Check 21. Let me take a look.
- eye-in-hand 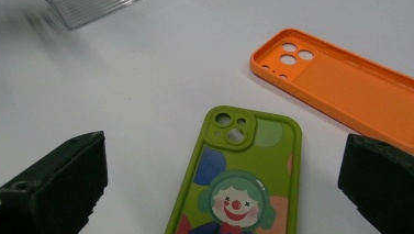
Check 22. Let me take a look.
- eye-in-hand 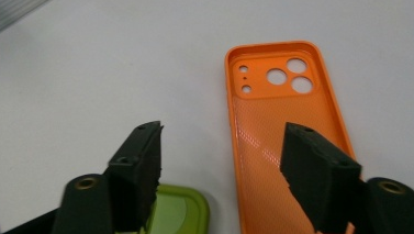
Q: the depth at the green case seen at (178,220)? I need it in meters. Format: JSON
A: {"answer_m": 0.140}
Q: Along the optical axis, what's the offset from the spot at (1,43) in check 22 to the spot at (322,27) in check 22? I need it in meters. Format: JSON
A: {"answer_m": -0.039}
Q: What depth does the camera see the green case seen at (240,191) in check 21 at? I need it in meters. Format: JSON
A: {"answer_m": 0.155}
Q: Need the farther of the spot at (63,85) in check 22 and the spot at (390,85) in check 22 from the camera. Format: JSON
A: {"answer": "spot at (63,85) in check 22"}
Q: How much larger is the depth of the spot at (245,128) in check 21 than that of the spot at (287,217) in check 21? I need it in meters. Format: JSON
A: {"answer_m": 0.041}
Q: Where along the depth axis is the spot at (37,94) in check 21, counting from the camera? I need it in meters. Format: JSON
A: {"answer_m": 0.240}
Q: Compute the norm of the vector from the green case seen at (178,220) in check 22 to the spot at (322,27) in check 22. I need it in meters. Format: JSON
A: {"answer_m": 0.196}
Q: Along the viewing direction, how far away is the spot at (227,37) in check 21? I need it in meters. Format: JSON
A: {"answer_m": 0.276}
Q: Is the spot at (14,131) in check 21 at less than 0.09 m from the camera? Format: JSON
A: {"answer": false}
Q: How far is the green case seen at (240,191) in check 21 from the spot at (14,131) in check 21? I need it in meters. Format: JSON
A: {"answer_m": 0.212}
